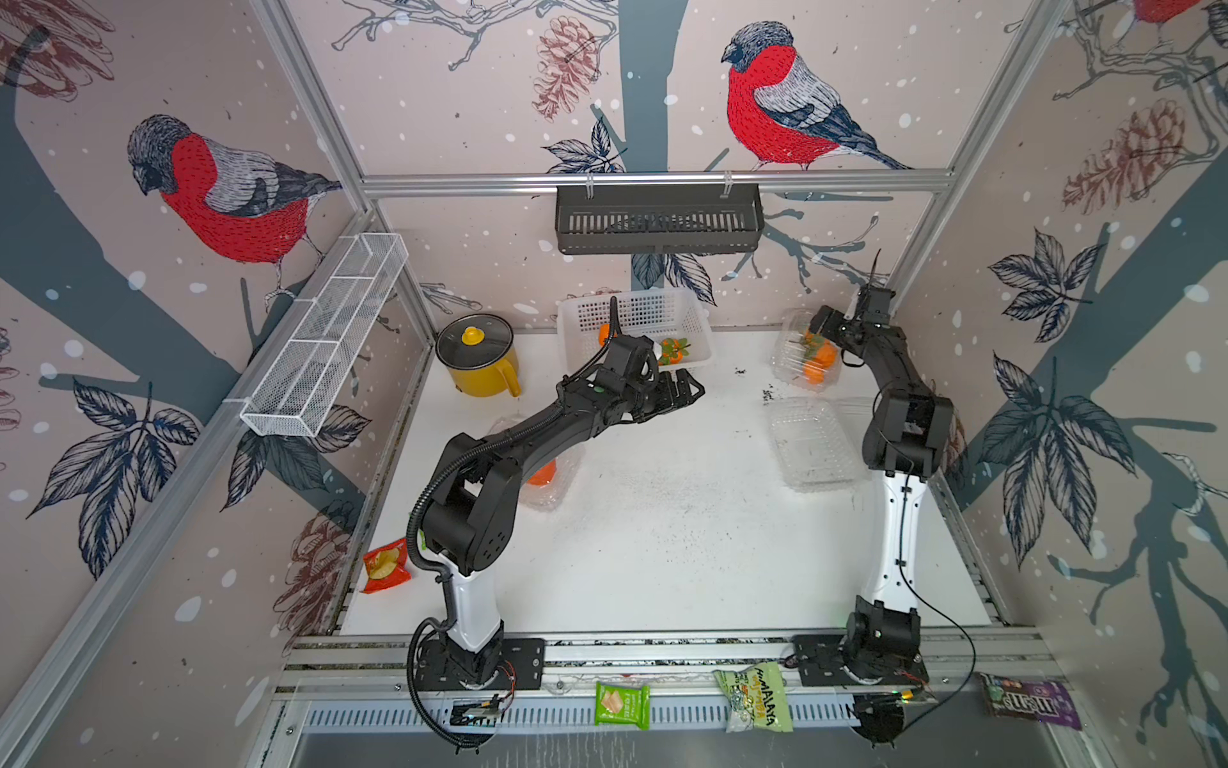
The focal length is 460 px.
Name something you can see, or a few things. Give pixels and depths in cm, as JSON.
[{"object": "black hanging wire shelf", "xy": [590, 219], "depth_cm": 95.7}]
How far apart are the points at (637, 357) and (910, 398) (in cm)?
42.0
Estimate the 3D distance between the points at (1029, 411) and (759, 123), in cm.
69.0
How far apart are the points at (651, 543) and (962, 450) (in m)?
0.653
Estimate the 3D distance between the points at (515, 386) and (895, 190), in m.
0.913
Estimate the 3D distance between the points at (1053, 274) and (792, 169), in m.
0.478
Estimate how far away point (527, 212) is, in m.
1.022
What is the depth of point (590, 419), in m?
0.640
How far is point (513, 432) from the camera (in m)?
0.561
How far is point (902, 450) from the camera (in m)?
0.696
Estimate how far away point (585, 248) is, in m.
0.931
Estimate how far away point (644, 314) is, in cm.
121.1
